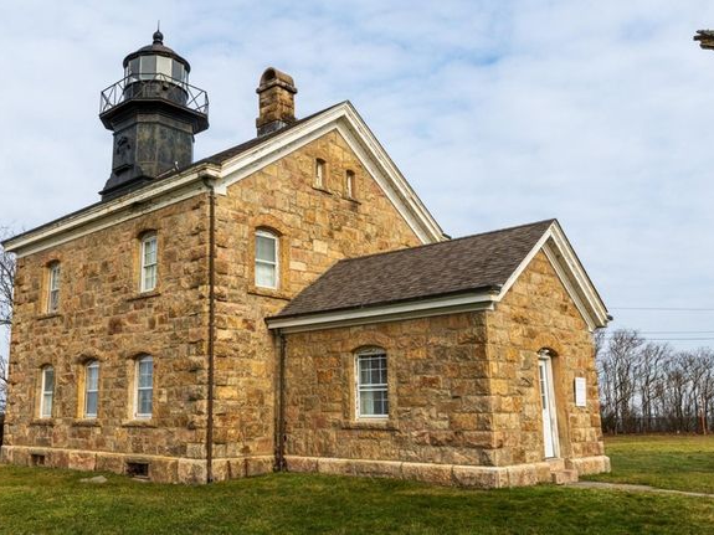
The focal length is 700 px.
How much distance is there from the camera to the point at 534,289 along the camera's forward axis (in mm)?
12676

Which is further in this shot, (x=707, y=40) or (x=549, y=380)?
(x=549, y=380)

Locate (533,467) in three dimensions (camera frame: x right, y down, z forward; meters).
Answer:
(2.80, 3.19, 11.40)

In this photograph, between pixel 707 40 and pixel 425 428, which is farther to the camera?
pixel 425 428

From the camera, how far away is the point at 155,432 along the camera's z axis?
44.5 feet

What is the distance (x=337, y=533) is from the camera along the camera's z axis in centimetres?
804

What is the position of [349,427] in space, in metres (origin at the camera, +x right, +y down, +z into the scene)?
(-0.14, 2.89, 12.66)

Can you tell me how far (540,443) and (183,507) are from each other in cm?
596

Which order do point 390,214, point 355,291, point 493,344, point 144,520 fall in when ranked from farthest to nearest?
1. point 390,214
2. point 355,291
3. point 493,344
4. point 144,520

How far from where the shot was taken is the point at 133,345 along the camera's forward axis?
14476 mm

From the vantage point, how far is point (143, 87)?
20.9 metres

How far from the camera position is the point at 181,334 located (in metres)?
13.4

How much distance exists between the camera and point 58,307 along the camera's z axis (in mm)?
17024

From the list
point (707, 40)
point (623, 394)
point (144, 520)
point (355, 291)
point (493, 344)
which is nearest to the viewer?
point (707, 40)

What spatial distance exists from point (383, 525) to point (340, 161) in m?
10.2

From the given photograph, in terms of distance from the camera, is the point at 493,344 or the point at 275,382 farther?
the point at 275,382

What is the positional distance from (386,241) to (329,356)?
546cm

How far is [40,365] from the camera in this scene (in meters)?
17.4

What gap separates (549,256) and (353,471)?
5315 millimetres

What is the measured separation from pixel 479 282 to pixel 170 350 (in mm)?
6187

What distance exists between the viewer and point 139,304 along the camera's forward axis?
1455cm

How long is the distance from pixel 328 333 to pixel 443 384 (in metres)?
2.79

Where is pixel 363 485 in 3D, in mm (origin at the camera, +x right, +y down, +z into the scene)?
(94, 3492, 11241)
